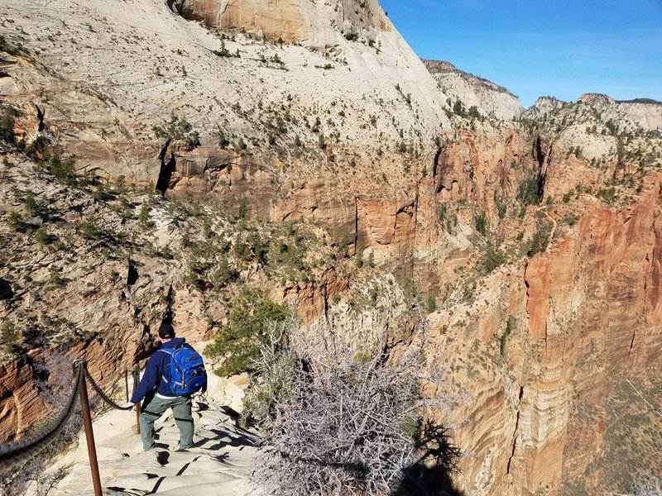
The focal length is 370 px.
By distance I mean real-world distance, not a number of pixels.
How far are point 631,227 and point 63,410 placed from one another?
107ft

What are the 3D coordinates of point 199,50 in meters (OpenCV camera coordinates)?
(-8.59, -12.85, 24.38)

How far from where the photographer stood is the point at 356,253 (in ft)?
82.6

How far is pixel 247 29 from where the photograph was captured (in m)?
29.0

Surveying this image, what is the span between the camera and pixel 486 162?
33312 millimetres

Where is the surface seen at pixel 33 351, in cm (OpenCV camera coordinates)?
(-796, 278, 1002)

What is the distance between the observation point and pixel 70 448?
26.6 ft

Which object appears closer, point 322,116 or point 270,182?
point 270,182

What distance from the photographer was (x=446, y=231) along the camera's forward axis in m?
30.3

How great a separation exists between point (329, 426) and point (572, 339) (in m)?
23.8

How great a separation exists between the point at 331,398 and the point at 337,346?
1.51m

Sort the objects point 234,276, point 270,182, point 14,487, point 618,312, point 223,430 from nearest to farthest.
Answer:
point 14,487
point 223,430
point 234,276
point 270,182
point 618,312

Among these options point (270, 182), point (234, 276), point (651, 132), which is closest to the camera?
point (234, 276)

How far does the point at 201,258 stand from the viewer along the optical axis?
54.3 feet

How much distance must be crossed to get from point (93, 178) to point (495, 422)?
23380 millimetres

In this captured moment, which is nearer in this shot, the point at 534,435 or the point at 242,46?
the point at 534,435

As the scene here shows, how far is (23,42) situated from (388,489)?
23.3 metres

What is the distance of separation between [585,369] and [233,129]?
2775 cm

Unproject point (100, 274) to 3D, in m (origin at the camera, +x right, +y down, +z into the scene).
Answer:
(-7.82, 0.91, 12.70)

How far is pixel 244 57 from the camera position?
2717 centimetres

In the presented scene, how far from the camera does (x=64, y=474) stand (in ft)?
22.4

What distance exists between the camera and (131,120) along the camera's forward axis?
18.2 m

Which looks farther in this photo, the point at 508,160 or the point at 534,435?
the point at 508,160
